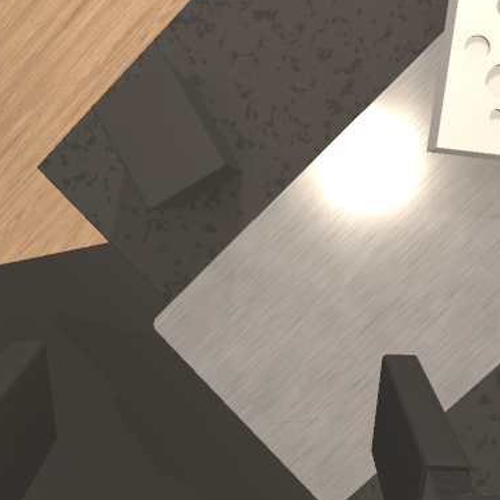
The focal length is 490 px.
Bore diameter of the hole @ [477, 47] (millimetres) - 20 mm
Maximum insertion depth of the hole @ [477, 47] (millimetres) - 4 mm
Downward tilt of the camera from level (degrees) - 81°
